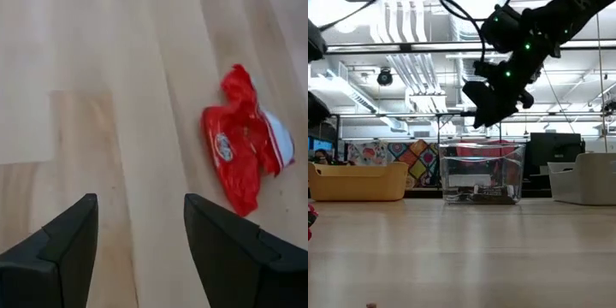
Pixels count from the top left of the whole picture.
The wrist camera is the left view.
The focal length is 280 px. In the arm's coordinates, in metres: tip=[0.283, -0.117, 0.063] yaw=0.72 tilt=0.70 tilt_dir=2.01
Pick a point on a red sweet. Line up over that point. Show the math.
Red sweet: at (242, 154)
Spot straight below the gripper: (109, 220)
Error right in the image ≈ 0.087 m
Error up in the image ≈ 0.043 m
Image right, in the arm's axes = (cos(yaw), sin(yaw)) = (cos(0.72), sin(0.72)) = (0.752, 0.659)
Image up, in the arm's axes = (-sin(yaw), cos(yaw)) = (-0.659, 0.752)
Move = error right × image right + error up × image up = 0.087 × (0.752, 0.659) + 0.043 × (-0.659, 0.752) = (0.037, 0.090) m
Goal = tip + move = (0.283, -0.117) + (0.037, 0.090) = (0.320, -0.027) m
Length of the move = √(0.037² + 0.090²) = 0.097 m
Lined up already (within 0.02 m)? 0.097 ≥ 0.02, so no
